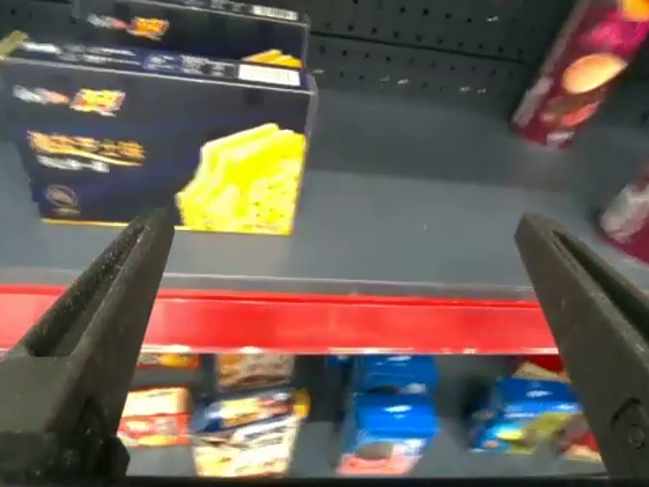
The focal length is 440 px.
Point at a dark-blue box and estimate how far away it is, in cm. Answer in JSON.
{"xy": [168, 142], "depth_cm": 25.1}
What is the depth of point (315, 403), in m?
0.66
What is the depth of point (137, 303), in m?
0.10
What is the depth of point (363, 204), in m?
0.35
